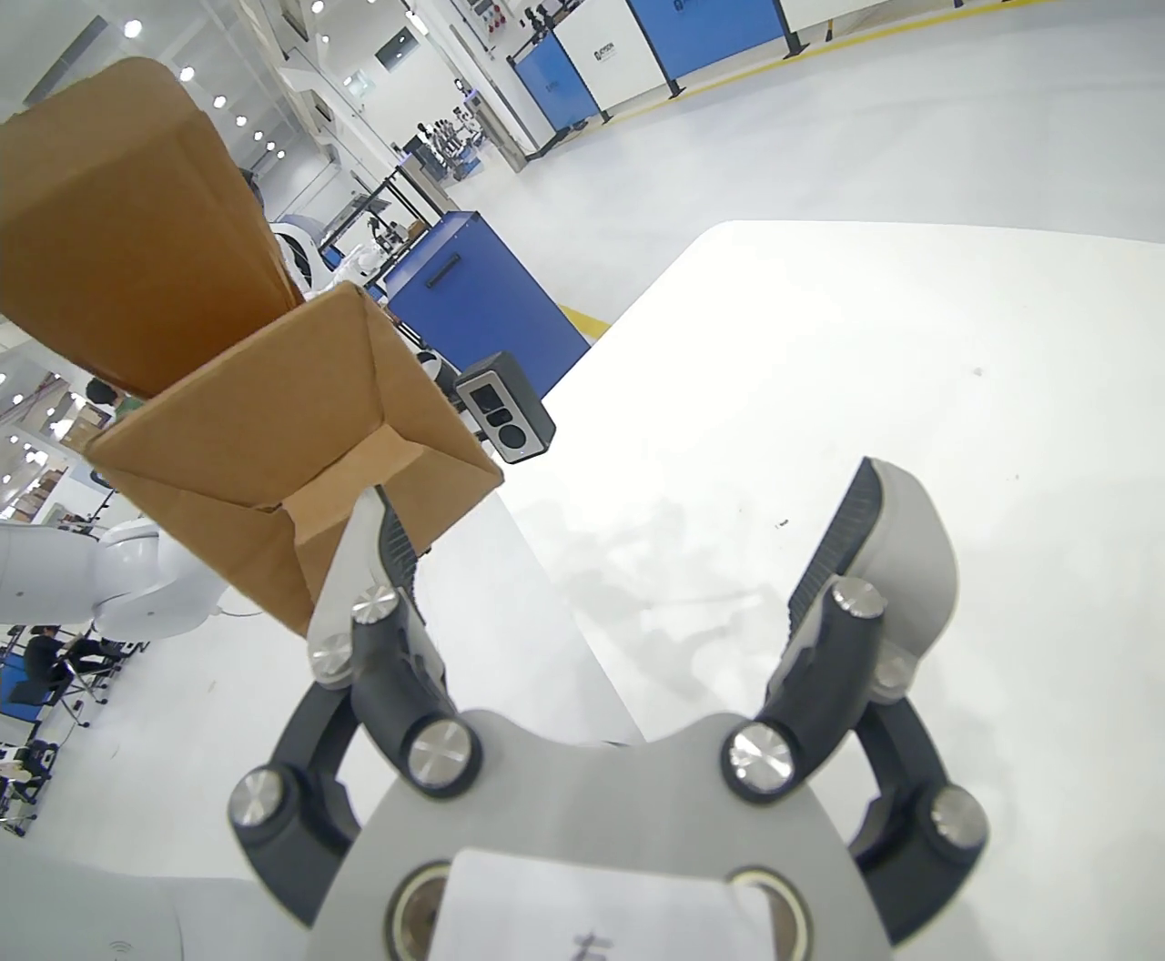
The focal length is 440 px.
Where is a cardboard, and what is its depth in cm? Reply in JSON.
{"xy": [257, 455], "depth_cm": 12.3}
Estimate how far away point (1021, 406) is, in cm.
33.2
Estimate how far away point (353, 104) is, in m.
5.059
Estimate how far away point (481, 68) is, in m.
4.582
